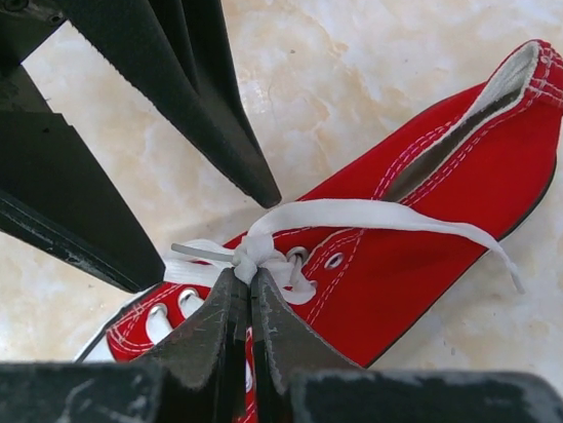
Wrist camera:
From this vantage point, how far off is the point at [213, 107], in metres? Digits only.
0.108
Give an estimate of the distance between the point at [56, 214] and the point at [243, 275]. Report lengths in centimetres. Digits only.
5.5
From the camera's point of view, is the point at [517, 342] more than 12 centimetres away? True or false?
true
